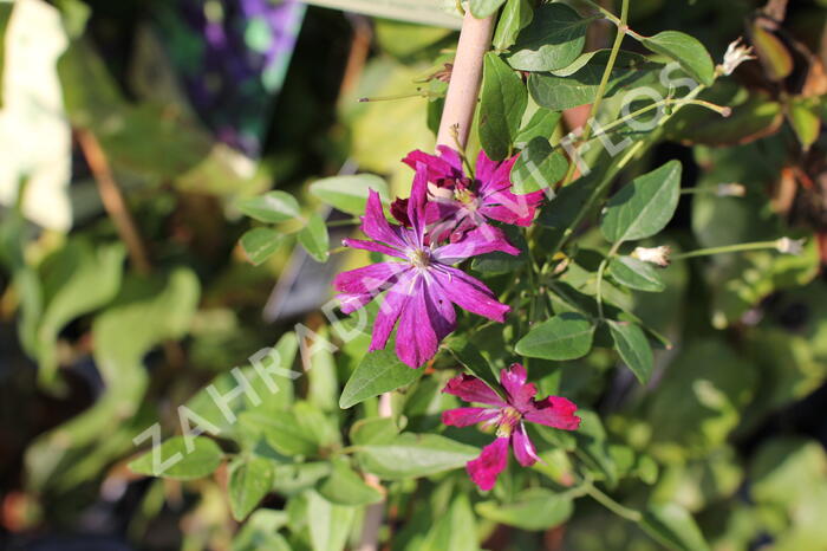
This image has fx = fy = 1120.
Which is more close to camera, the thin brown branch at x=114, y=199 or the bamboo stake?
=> I'd say the bamboo stake.
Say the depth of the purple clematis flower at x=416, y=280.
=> I'd estimate 28.7 cm.
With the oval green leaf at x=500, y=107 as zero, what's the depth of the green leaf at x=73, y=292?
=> By about 30.7 cm.
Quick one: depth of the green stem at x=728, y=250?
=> The camera is 34.2 cm from the green stem at x=728, y=250.
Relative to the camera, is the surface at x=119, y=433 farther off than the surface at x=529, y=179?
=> Yes.
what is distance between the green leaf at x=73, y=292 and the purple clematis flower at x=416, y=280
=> Straight line: 35.5 cm.
